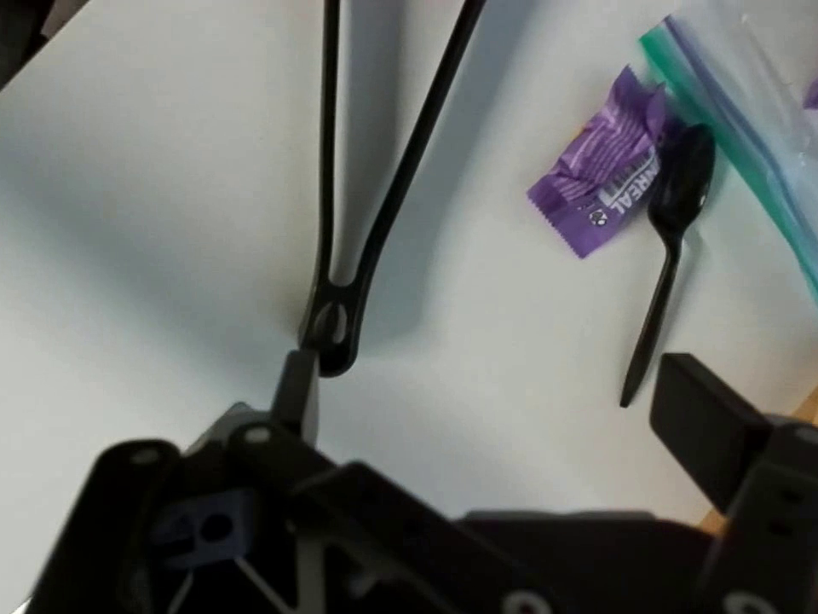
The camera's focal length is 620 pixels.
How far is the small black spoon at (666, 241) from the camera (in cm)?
29.3
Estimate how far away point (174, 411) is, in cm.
28.4
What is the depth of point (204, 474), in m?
0.113
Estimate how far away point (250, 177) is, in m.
0.259
